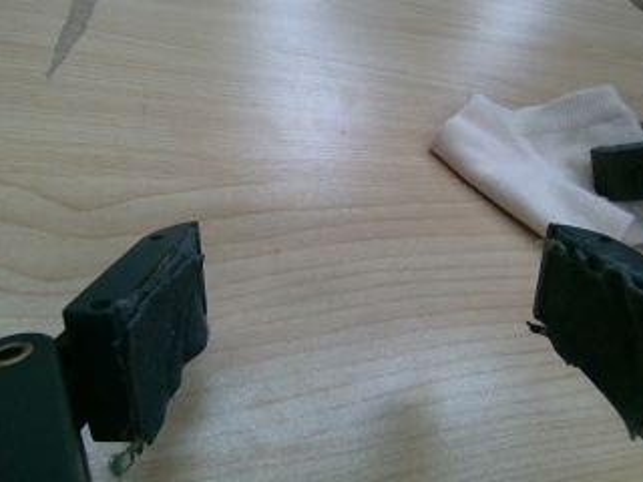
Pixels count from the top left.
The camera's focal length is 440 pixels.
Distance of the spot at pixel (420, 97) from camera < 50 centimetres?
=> yes
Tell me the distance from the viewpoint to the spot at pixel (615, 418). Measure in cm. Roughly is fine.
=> 13 centimetres
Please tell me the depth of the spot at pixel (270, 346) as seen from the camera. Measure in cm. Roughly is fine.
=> 12 centimetres
